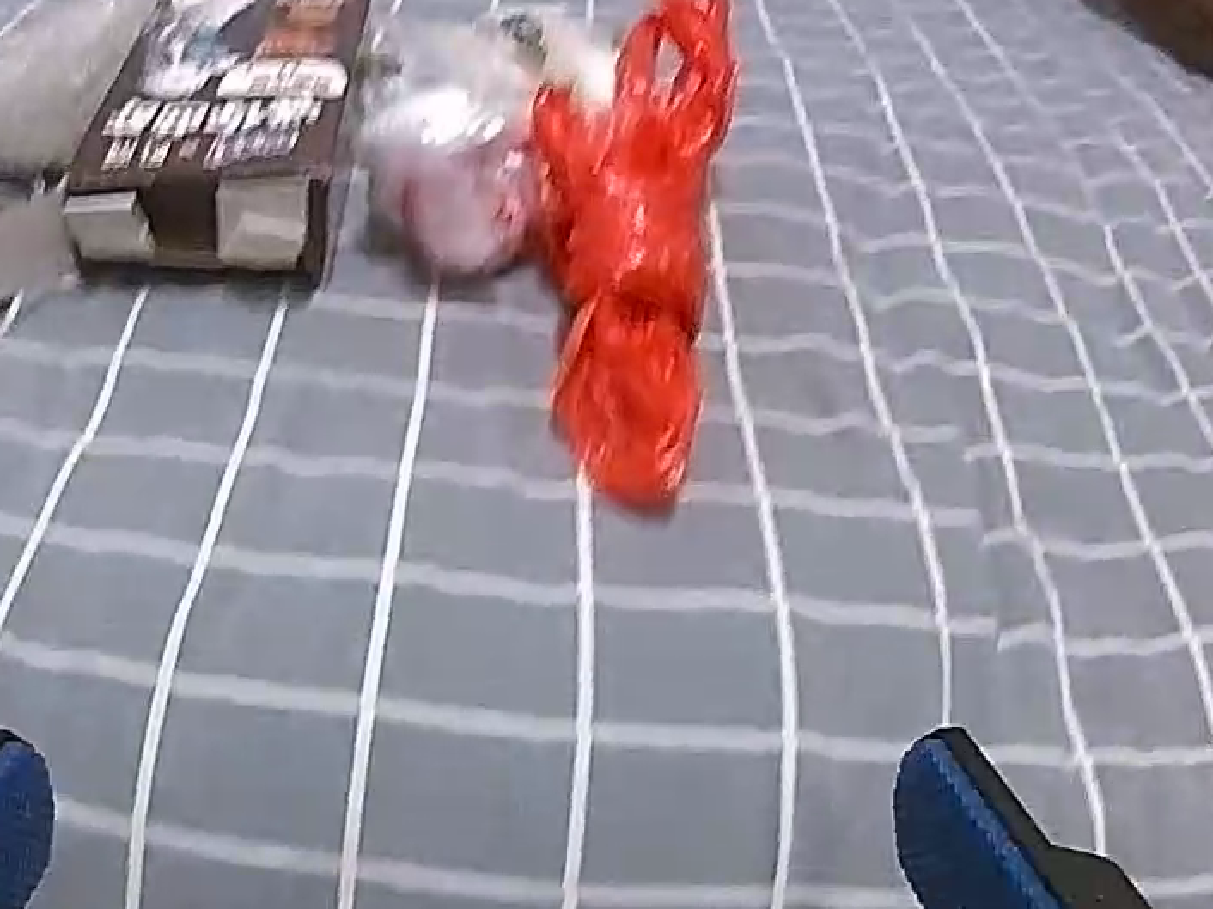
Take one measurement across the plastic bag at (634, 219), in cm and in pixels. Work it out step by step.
Physical size ~ 5.2 cm
Edges: (542, 209), (704, 227)
Apparent size = sqrt((704 - 542)**2 + (227 - 209)**2) = 163 px
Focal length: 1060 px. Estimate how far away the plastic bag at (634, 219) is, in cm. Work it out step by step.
Depth = focal length * physical size / apparent size = 1060 * 5.2 / 163 = 33.8 cm
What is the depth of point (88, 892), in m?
0.224
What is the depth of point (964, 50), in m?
0.538
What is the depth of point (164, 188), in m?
0.320
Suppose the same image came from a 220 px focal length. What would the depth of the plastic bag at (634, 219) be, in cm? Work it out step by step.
Depth = focal length * physical size / apparent size = 220 * 5.2 / 163 = 7.0 cm
